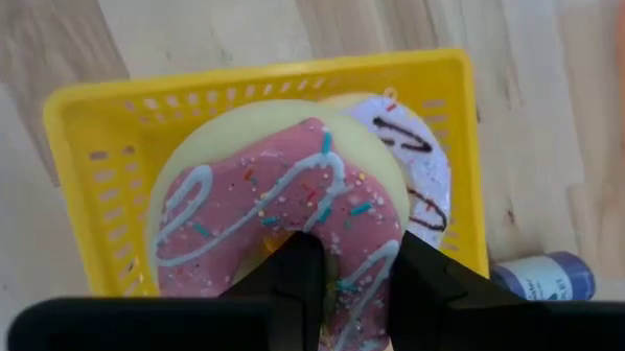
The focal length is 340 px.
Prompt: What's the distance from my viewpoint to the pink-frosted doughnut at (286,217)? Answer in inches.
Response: Somewhere near 3.1 inches.

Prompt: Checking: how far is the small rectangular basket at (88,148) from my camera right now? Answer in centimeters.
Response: That's 11.4 centimeters.

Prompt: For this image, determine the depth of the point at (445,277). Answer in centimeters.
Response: Depth: 6.6 centimeters.

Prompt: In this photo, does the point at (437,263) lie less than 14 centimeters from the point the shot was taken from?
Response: Yes

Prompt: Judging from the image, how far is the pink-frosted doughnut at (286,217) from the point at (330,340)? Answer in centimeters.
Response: Looks like 3.4 centimeters.

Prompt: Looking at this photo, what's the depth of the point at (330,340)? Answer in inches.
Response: Its depth is about 3.4 inches.

